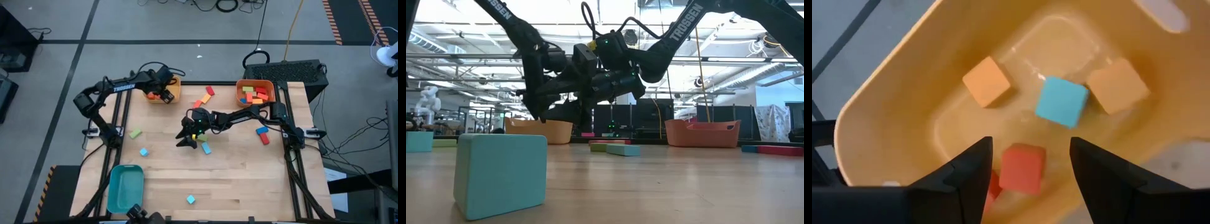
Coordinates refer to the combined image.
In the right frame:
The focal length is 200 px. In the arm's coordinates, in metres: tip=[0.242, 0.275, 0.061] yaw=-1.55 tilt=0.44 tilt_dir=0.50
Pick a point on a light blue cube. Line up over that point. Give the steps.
Light blue cube: at (1060, 101)
Where the gripper would land: (1040, 139)
Offset right in the image: about 0.017 m
Offset up in the image: about 0.029 m
Image right, in the arm's axes = (cos(yaw), sin(yaw)) = (cos(-1.55), sin(-1.55)) = (0.021, -1.000)
Image up, in the arm's axes = (-sin(yaw), cos(yaw)) = (1.000, 0.021)
Move = offset right * image right + offset up * image up = 0.017 * (0.021, -1.000) + 0.029 * (1.000, 0.021) = (0.029, -0.016) m
New position = tip + move = (0.242, 0.275) + (0.029, -0.016) = (0.271, 0.259) m
Length of the move = sqrt(0.029^2 + (-0.016)^2) = 0.033 m
Already lined up (within 0.02 m)? 0.033 >= 0.02, so no
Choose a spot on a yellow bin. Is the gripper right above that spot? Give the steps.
Yellow bin: at (886, 118)
Where the gripper would land: (1040, 139)
Offset right in the image: about -0.114 m
Offset up in the image: about 0.018 m
Image right, in the arm's axes = (cos(yaw), sin(yaw)) = (cos(-1.55), sin(-1.55)) = (0.021, -1.000)
Image up, in the arm's axes = (-sin(yaw), cos(yaw)) = (1.000, 0.021)
Move = offset right * image right + offset up * image up = -0.114 * (0.021, -1.000) + 0.018 * (1.000, 0.021) = (0.016, 0.114) m
New position = tip + move = (0.242, 0.275) + (0.016, 0.114) = (0.258, 0.389) m
Length of the move = sqrt(0.016^2 + 0.114^2) = 0.115 m
Lined up (within 0.02 m)? 0.115 >= 0.02, so no
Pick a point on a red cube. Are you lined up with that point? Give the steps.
Red cube: at (1022, 168)
Where the gripper would land: (1040, 139)
Offset right in the image: about -0.011 m
Offset up in the image: about -0.019 m
Image right, in the arm's axes = (cos(yaw), sin(yaw)) = (cos(-1.55), sin(-1.55)) = (0.021, -1.000)
Image up, in the arm's axes = (-sin(yaw), cos(yaw)) = (1.000, 0.021)
Move = offset right * image right + offset up * image up = -0.011 * (0.021, -1.000) + (-0.019) * (1.000, 0.021) = (-0.019, 0.011) m
New position = tip + move = (0.242, 0.275) + (-0.019, 0.011) = (0.223, 0.286) m
Length of the move = sqrt((-0.019)^2 + 0.011^2) = 0.022 m
Lined up (within 0.02 m)? 0.022 >= 0.02, so no
